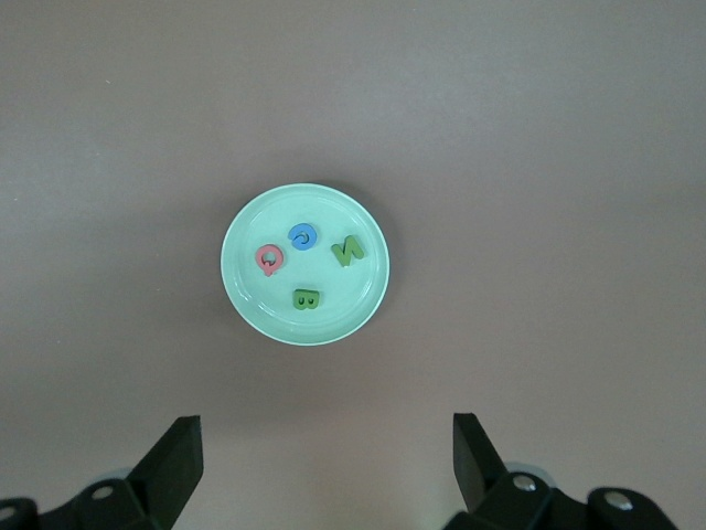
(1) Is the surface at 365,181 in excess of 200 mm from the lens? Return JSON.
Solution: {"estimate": true}
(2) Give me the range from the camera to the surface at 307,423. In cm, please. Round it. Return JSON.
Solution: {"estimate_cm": 59}
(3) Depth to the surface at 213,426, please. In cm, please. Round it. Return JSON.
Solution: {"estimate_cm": 59}
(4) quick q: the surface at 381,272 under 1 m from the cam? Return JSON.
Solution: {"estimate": true}
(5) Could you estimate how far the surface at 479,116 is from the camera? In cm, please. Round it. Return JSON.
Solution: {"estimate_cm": 48}
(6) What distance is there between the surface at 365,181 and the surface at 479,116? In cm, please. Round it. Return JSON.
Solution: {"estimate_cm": 15}
